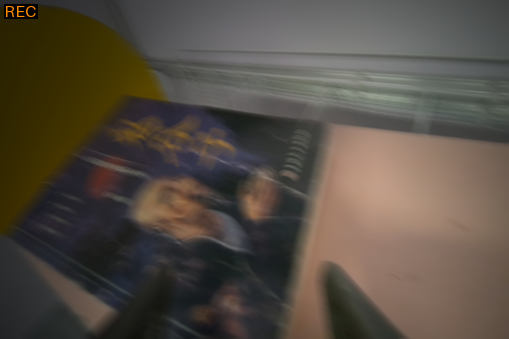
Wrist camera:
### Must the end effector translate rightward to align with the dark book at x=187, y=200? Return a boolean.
false

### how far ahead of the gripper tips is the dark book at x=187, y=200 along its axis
4.4 cm

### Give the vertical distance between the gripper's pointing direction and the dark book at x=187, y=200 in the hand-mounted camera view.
up: 0.4 cm

